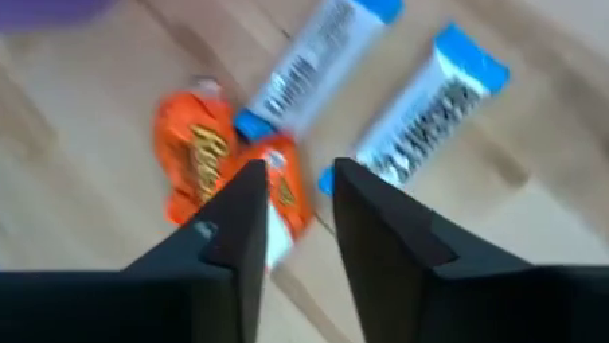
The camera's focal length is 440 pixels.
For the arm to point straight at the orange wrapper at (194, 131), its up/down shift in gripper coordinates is 3.0 cm down.
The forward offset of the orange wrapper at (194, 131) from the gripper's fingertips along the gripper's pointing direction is 10.0 cm.
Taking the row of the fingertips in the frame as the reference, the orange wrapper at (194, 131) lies above it.
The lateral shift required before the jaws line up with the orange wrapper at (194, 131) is 4.6 cm to the left.
